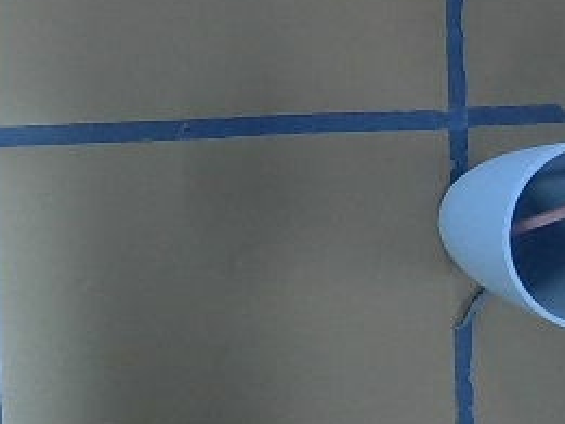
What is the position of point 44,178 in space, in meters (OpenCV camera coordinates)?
(-0.116, -0.016, 0.483)

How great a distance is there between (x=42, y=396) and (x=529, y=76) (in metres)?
0.294

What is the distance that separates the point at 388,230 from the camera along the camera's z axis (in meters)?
0.518

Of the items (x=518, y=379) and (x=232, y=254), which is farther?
(x=518, y=379)

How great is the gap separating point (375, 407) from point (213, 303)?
0.325ft

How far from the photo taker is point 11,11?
0.475 metres

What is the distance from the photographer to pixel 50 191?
1.587 feet

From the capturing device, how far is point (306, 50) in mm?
505

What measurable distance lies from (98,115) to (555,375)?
0.270m

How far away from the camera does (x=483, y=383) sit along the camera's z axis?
0.533 m

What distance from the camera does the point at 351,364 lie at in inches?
20.40

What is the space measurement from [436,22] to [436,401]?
0.632 ft

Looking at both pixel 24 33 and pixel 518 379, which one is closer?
pixel 24 33

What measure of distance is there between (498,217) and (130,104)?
0.182 meters

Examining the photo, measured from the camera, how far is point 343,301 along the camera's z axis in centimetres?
51.5

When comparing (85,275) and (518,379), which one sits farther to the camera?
(518,379)

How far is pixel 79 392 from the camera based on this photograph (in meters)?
0.491

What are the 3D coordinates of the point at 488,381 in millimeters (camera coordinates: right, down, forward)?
(104, 87, 533)

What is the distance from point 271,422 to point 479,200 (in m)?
0.154

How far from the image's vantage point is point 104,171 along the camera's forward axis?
0.488m

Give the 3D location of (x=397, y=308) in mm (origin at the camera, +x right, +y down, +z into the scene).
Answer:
(57, 49, 521)
